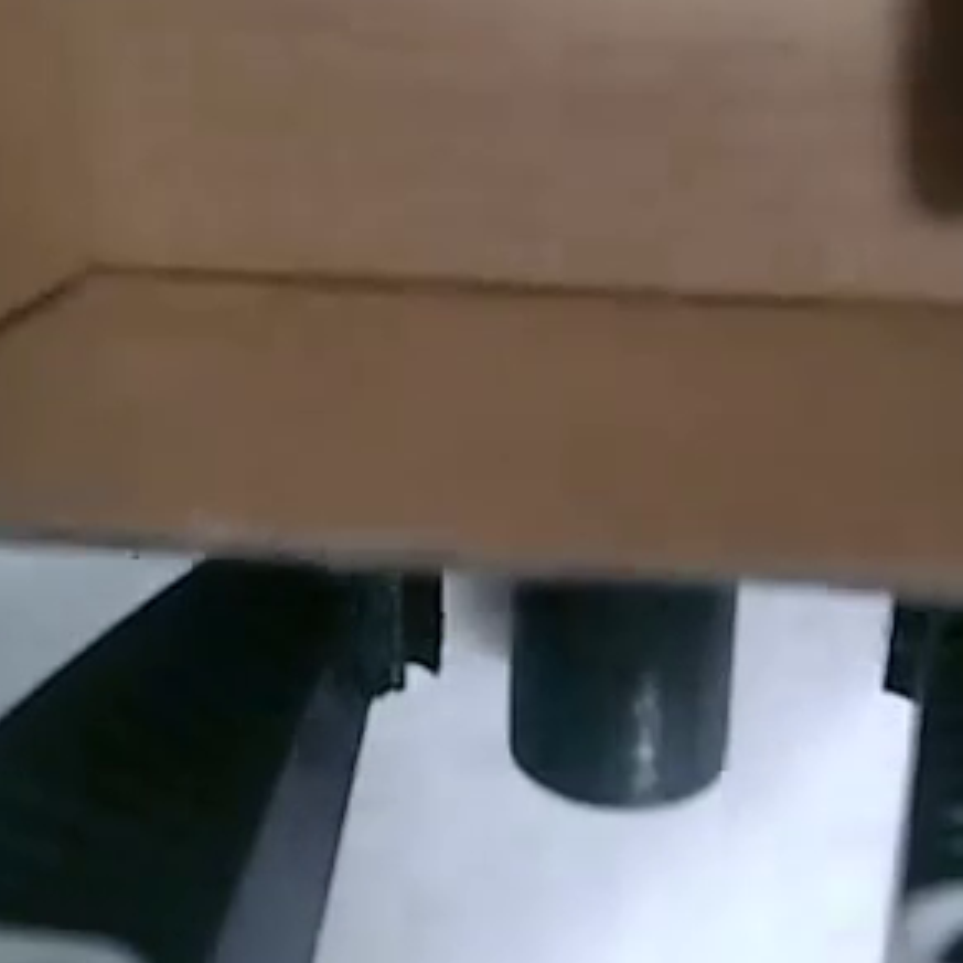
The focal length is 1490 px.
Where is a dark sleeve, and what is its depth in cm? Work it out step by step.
Location: (623, 693)
Endpoints: (511, 694), (729, 694)
Apparent span = 729 - 511 = 218 px
True span: about 1.8 cm
Distance from the camera = focal length * true span / apparent span = 1490 * 1.8 / 218 = 12.3 cm
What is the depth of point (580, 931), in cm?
14.7
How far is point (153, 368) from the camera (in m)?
0.108
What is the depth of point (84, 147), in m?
0.125
